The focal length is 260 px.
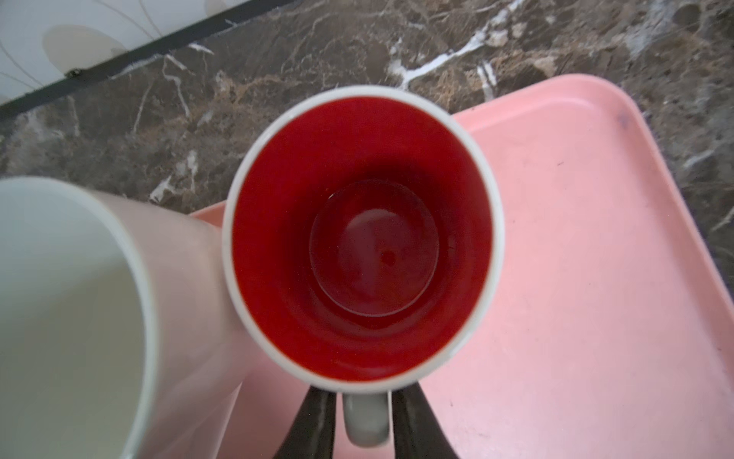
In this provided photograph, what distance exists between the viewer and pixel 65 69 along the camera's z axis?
0.706 feet

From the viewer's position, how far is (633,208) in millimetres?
142

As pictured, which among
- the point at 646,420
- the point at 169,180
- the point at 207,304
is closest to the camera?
the point at 207,304

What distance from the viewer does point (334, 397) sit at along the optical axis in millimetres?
81

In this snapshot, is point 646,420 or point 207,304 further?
point 646,420

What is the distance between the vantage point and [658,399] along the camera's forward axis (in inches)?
5.19

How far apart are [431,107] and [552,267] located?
4.81 inches

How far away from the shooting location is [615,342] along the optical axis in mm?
136

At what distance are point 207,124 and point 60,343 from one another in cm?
13.9

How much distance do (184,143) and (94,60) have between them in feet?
0.431

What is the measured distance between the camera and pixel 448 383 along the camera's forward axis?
0.143 meters

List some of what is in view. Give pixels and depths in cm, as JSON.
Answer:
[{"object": "white mug", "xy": [363, 234], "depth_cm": 14.4}, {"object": "tray", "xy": [575, 278], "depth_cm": 14.1}, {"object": "white-lined mug", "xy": [60, 318], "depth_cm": 8.6}]

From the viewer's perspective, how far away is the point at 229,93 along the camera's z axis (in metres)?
0.180

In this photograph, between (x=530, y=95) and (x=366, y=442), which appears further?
(x=530, y=95)

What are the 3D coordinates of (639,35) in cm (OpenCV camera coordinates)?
(16.8, -11.0, 15.5)

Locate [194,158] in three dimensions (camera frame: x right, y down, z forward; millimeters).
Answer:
(-117, -45, 177)

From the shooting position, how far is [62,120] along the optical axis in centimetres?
19.2

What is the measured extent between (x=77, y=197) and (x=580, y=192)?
0.209 m
